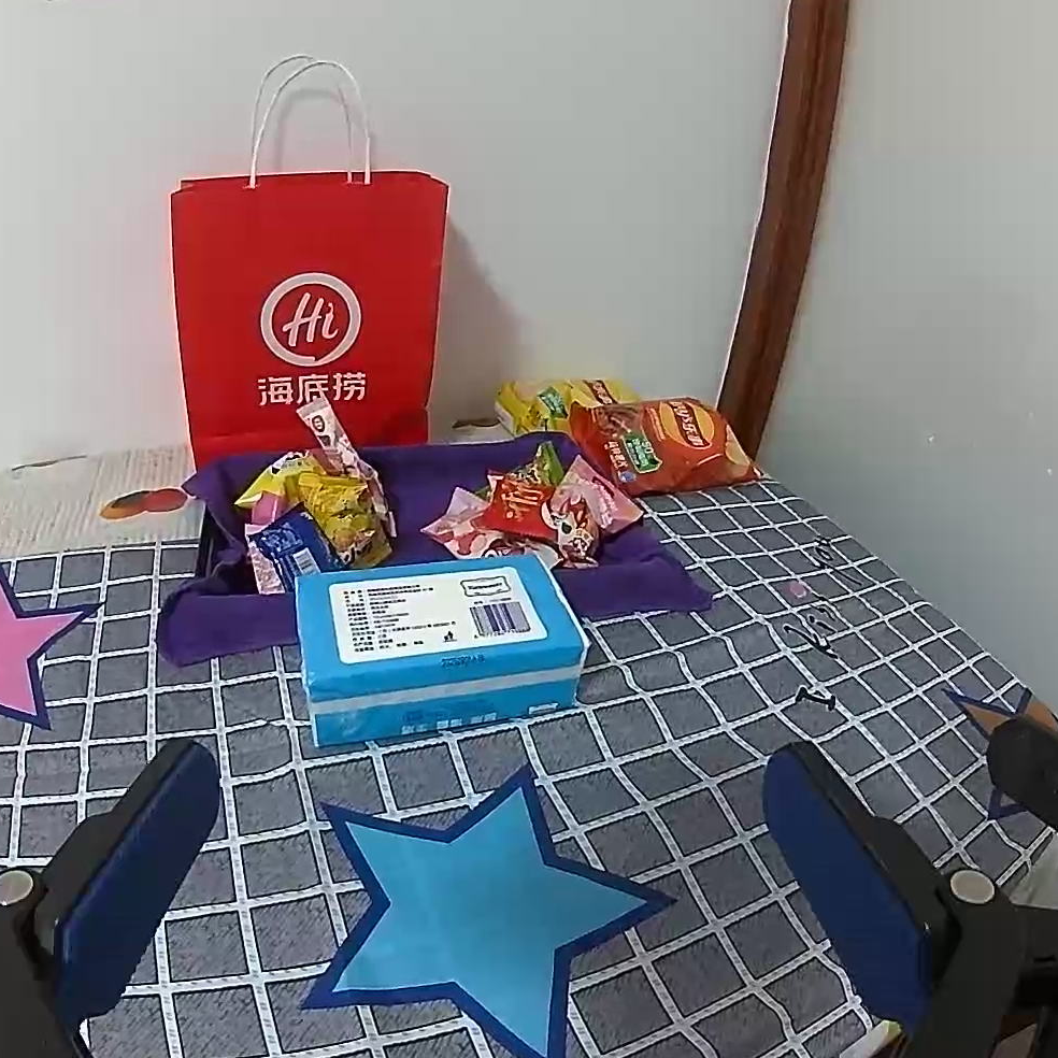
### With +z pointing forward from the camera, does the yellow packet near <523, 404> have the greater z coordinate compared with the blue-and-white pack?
yes

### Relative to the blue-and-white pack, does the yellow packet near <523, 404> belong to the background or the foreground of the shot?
the background

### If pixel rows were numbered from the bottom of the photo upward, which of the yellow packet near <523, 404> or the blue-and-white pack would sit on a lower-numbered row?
the blue-and-white pack

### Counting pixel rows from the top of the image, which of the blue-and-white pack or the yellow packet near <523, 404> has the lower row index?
the yellow packet

